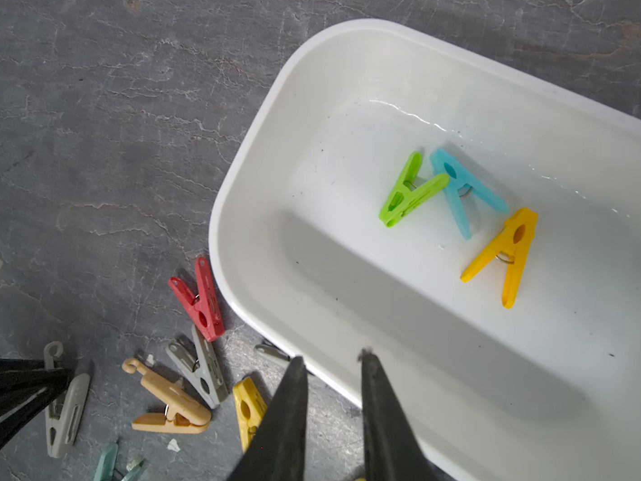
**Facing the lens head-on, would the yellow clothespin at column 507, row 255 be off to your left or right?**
left

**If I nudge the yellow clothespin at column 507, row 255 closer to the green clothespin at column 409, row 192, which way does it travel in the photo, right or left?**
left

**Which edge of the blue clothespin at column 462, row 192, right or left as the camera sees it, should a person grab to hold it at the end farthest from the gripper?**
right

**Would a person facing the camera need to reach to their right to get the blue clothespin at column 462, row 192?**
no

